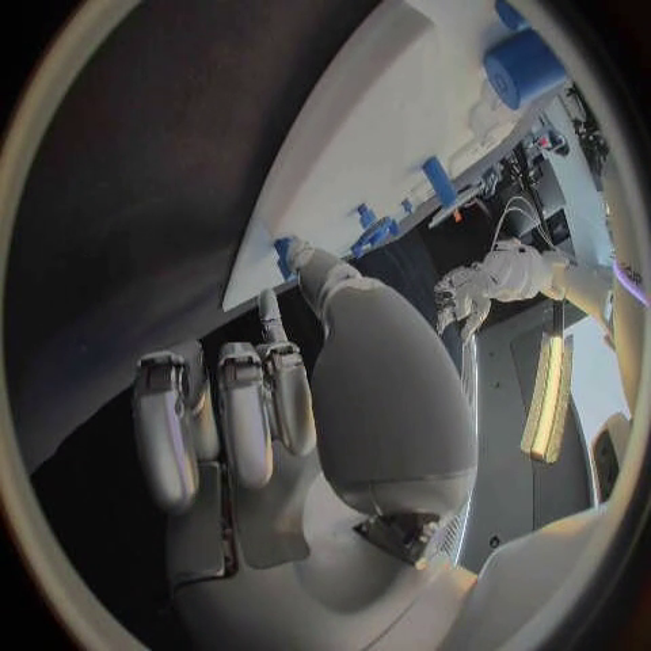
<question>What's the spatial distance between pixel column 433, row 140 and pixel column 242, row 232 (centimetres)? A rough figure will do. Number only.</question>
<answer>14</answer>
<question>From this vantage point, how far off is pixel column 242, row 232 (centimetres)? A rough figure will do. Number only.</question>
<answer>10</answer>
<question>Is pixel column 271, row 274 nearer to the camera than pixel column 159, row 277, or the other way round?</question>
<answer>pixel column 159, row 277</answer>
